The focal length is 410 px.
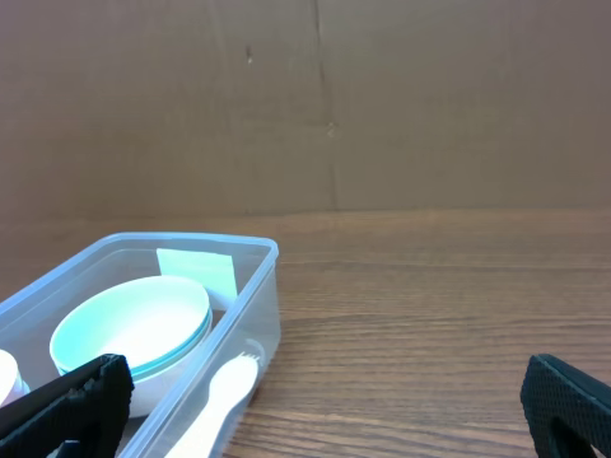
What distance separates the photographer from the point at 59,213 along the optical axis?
0.745 m

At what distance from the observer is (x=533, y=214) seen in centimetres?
55.4

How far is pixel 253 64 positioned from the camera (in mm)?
563

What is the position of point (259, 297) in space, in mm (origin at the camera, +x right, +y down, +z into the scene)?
(-35, 52, 316)

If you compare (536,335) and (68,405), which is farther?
(536,335)

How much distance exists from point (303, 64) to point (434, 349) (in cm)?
39.6

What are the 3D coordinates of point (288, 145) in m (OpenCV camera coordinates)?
(-0.024, -0.122, 0.605)

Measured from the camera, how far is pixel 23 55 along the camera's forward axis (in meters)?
0.624

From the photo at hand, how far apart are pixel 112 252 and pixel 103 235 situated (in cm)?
30.6

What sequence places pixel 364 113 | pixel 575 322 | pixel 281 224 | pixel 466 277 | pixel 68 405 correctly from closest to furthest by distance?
pixel 68 405 → pixel 575 322 → pixel 466 277 → pixel 364 113 → pixel 281 224

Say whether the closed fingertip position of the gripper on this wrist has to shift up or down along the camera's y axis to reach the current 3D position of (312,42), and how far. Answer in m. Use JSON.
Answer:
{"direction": "up", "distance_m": 0.278}

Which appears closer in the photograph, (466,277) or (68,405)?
(68,405)

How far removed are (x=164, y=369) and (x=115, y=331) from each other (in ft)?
0.315

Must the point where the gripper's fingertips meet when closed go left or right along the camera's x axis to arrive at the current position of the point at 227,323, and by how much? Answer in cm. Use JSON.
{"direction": "left", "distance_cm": 5.3}

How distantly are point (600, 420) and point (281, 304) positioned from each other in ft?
1.261

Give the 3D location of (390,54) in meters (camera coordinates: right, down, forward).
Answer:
(0.109, -0.225, 0.523)

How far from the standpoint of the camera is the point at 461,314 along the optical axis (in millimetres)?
388

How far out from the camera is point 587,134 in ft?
1.696

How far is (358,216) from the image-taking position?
0.621 metres

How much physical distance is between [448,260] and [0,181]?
0.759 m

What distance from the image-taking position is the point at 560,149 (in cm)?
53.1

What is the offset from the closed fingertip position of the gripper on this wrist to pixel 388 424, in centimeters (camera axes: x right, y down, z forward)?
(5.7, 10.6, 19.9)

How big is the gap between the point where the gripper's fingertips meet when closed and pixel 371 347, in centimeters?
28.6

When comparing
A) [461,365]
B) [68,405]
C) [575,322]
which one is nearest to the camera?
[68,405]

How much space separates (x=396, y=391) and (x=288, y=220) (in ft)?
1.186

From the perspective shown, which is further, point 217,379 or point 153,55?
point 153,55

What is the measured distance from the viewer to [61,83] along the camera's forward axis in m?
0.632
